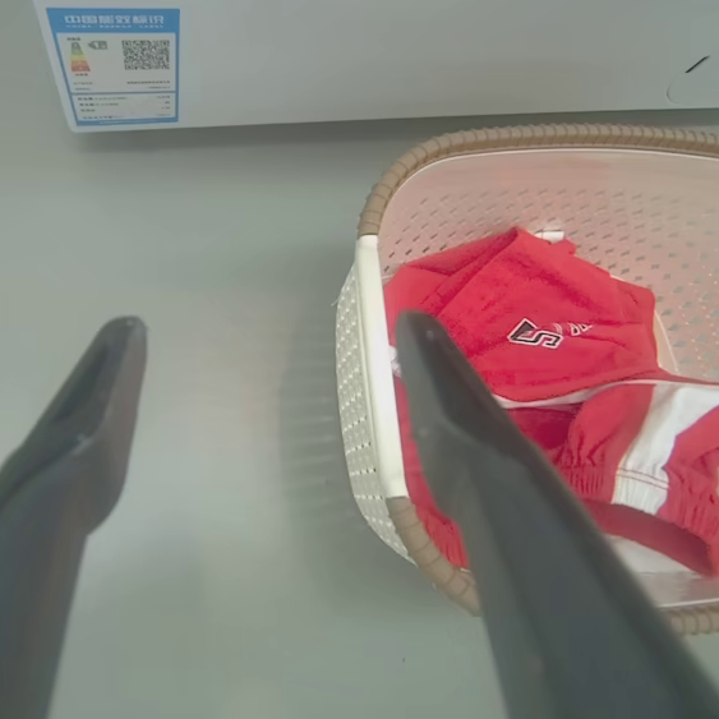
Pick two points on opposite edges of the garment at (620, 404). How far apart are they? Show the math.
True size ~ 19.2 cm
Edge pixels: (453, 249), (718, 496)
Size in pixels = sqrt((718 - 453)**2 + (496 - 249)**2) = 362 px
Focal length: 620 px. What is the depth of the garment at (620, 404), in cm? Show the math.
Distance from the camera = focal length * true size / size in pixels = 620 * 19.2 / 362 = 32.9 cm
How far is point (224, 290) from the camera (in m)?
0.425
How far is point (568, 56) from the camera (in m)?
0.404
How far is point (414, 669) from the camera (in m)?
0.367
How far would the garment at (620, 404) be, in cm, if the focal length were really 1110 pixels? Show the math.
Distance from the camera = focal length * true size / size in pixels = 1110 * 19.2 / 362 = 58.9 cm
